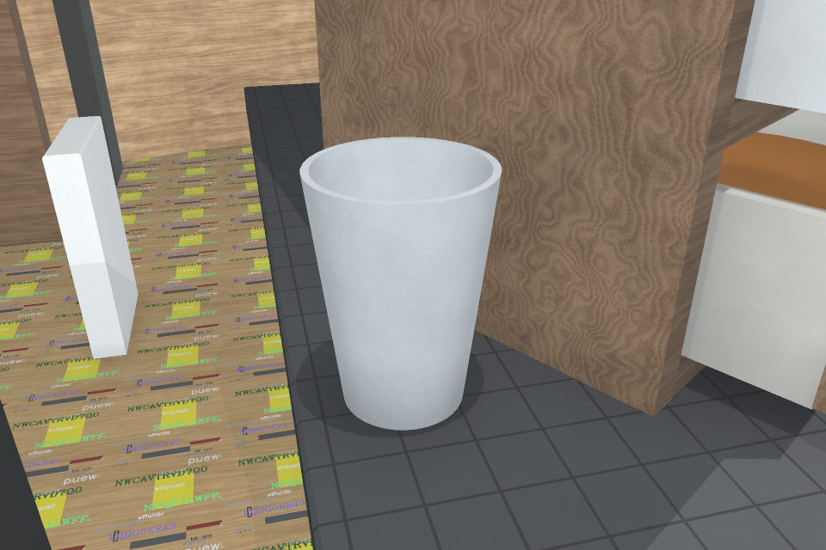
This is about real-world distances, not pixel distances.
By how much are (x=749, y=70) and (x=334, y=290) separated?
16.5 cm

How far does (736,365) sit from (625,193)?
0.284 ft

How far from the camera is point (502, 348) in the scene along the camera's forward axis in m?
0.338

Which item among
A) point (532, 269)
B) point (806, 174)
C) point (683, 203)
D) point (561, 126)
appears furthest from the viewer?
point (806, 174)

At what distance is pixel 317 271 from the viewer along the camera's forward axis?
16.08 inches

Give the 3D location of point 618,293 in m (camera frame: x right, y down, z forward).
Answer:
(0.082, 0.007, 0.285)

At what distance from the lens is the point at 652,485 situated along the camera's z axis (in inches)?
10.19

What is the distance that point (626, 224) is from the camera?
0.890ft

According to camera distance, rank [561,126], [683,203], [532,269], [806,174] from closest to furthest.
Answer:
[683,203] < [561,126] < [532,269] < [806,174]

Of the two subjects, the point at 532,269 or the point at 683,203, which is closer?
the point at 683,203

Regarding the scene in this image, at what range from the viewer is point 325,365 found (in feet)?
1.069

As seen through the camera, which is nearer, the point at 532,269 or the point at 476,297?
the point at 476,297

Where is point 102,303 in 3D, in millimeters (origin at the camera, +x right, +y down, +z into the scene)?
(-752, 70, 1726)

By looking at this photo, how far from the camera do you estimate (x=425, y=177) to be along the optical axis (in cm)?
29.5

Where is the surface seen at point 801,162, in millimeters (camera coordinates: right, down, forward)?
(264, -76, 484)

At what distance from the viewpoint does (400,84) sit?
1.087 feet

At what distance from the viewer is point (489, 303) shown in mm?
339

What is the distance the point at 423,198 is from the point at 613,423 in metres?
0.121

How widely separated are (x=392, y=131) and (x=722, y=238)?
0.517ft

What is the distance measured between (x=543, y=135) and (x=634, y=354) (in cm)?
9.6

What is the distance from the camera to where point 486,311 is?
34.2 centimetres

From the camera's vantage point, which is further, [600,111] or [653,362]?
[653,362]

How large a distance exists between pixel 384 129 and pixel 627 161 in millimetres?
131
